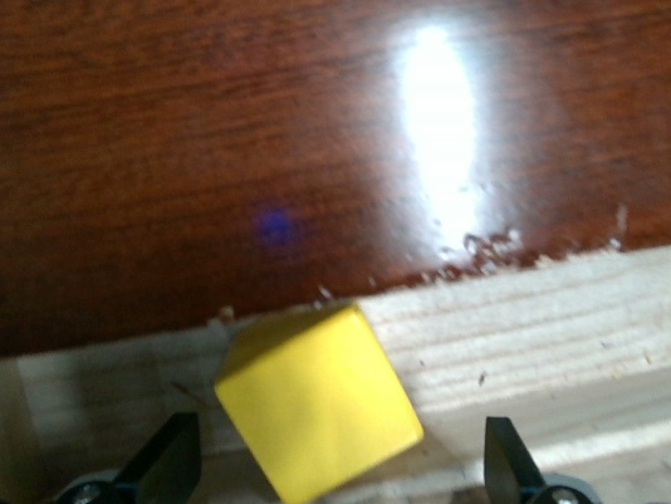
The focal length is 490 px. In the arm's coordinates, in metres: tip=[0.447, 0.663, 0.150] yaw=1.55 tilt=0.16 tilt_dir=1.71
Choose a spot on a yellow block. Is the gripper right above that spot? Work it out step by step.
Yellow block: pixel (309, 388)
Going straight down, the gripper lands at: (346, 429)
Error right in the image ≈ -0.013 m
Error up in the image ≈ 0.026 m
Image right, in the arm's axes = (cos(yaw), sin(yaw)) = (cos(1.55), sin(1.55)) = (0.021, 1.000)
Image up, in the arm's axes = (-sin(yaw), cos(yaw)) = (-1.000, 0.021)
Move = error right * image right + error up * image up = -0.013 * (0.021, 1.000) + 0.026 * (-1.000, 0.021) = (-0.026, -0.012) m
Target = tip + move = (0.447, 0.663) + (-0.026, -0.012) = (0.421, 0.651) m
Length of the move = sqrt((-0.026)^2 + (-0.012)^2) = 0.029 m
Lined up (within 0.02 m)? 0.029 >= 0.02, so no
